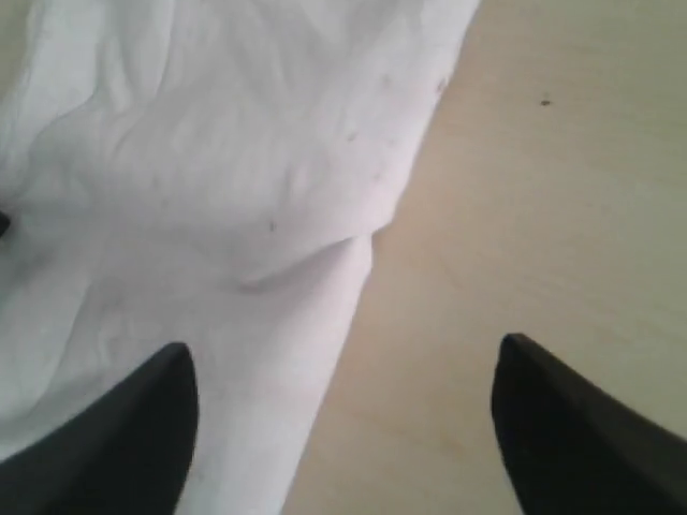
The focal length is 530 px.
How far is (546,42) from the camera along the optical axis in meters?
0.20

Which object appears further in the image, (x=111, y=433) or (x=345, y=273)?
(x=345, y=273)

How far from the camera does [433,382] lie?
193mm

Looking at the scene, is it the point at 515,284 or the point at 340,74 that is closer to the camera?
the point at 515,284

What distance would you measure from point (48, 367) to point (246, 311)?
12.6cm

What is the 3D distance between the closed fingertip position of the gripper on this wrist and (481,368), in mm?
83

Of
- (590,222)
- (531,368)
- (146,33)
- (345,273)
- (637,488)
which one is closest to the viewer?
(637,488)

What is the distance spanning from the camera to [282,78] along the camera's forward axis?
24.7cm

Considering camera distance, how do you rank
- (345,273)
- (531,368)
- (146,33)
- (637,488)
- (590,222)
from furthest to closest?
(146,33)
(345,273)
(590,222)
(531,368)
(637,488)

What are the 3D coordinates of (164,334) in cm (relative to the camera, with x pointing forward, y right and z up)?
(24.9, -8.3, -4.6)

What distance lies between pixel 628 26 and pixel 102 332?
0.870ft

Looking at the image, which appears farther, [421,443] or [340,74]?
[340,74]

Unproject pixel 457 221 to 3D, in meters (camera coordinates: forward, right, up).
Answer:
(0.201, 0.044, 0.006)

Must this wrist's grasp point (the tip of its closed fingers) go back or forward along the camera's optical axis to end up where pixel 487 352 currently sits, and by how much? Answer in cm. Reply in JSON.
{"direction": "forward", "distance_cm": 6.7}

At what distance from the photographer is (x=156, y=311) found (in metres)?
0.26

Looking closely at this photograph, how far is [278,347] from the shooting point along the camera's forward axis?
22.2 centimetres

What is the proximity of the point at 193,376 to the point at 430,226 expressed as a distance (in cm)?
11.7

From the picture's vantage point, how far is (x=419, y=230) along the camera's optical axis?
207mm

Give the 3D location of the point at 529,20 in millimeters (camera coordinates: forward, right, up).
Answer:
(204, 72, 83)

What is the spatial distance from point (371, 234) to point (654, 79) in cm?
11.2

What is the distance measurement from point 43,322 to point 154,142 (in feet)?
0.39

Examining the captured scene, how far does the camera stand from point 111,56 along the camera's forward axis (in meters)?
0.27

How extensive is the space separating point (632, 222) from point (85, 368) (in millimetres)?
253

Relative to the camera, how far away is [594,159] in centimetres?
18.4

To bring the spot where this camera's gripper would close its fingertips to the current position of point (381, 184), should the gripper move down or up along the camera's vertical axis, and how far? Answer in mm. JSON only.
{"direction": "up", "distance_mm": 55}

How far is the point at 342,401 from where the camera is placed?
20.7 cm

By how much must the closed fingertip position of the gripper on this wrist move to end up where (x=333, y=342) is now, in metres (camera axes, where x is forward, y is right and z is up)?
(0.092, -0.005, -0.009)
